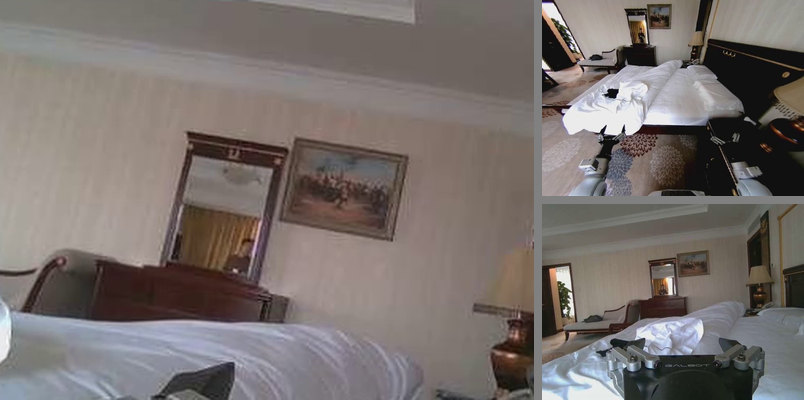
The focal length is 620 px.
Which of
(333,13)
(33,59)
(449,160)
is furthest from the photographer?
(33,59)

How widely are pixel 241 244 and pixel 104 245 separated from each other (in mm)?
1004

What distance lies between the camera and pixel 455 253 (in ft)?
13.183

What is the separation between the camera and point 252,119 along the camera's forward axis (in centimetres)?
452.2

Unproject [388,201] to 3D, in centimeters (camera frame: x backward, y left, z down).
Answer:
(-418.4, -83.7, 1.1)

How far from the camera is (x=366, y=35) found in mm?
3699

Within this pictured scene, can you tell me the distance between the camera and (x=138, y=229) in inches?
179.87

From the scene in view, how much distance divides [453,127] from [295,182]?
116.0 cm

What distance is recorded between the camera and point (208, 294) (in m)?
3.876

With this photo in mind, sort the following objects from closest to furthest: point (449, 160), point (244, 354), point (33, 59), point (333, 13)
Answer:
point (244, 354) < point (333, 13) < point (449, 160) < point (33, 59)

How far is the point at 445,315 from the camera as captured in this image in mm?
3958

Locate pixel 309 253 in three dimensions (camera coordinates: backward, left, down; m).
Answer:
(-4.248, -0.301, 0.371)

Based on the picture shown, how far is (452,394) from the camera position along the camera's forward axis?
2614mm

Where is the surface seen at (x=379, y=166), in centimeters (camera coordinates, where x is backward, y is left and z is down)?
(-424.0, -78.0, -22.9)

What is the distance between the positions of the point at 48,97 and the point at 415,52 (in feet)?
9.117

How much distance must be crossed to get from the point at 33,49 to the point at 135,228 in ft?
5.344

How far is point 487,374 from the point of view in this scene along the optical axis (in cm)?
382.0

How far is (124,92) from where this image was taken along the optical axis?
188.56 inches

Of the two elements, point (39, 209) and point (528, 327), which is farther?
point (39, 209)

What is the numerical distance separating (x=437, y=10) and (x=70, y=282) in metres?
2.707

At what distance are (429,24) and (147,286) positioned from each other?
2291mm

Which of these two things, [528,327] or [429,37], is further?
[429,37]
